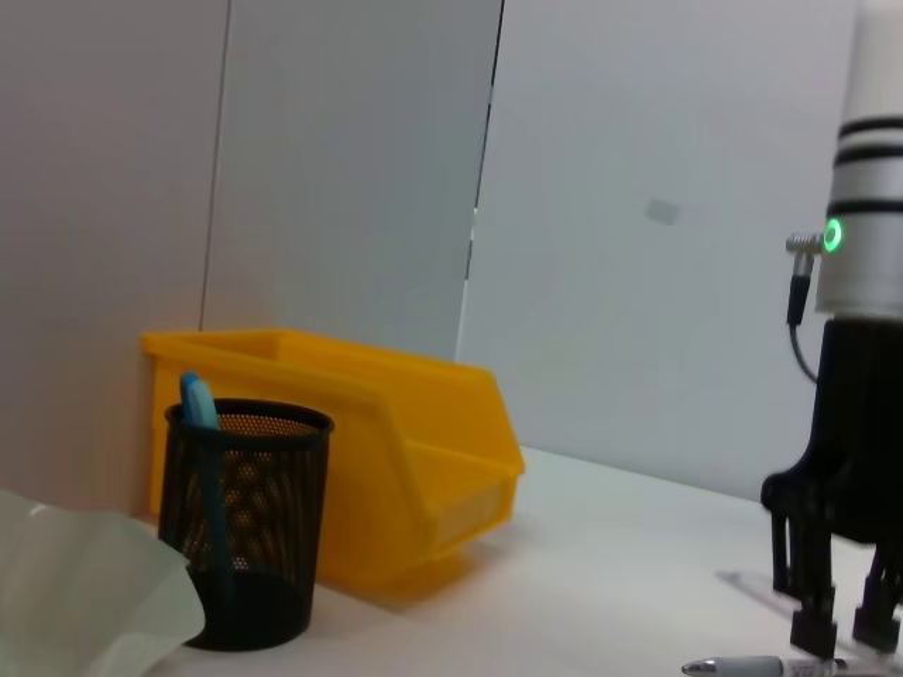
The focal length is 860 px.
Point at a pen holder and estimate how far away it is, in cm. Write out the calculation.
Position in the image: (246, 542)
Opposite edges: (222, 650), (252, 399)
Apparent size = √((252 − 222)² + (650 − 399)²) = 253 px
Actual size ≈ 13.0 cm
Distance = focal length × actual size ÷ apparent size = 860 × 13.0 ÷ 253 = 44.2 cm
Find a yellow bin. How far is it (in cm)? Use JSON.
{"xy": [402, 457], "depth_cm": 46.5}
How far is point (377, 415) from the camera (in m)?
0.47
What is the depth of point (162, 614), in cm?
33.8
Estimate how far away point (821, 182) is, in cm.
80.5
